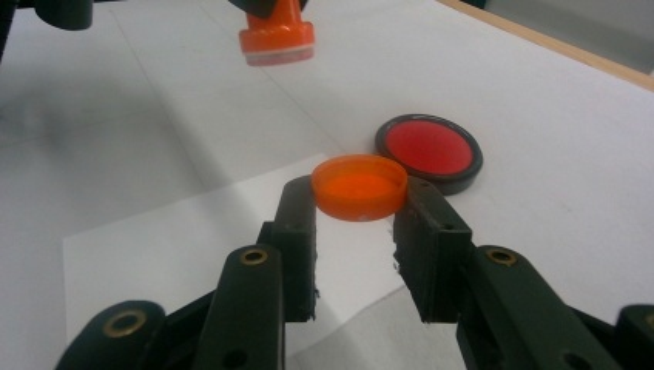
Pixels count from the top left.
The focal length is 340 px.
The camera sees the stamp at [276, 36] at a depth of 11cm.
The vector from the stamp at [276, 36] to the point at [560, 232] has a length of 18cm.
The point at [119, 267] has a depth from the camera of 16cm.
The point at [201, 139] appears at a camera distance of 23cm.
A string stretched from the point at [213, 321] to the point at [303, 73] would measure 27cm.
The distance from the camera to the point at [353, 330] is 14cm.
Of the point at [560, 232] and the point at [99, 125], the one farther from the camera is the point at [99, 125].
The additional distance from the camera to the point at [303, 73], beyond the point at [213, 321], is 25cm.
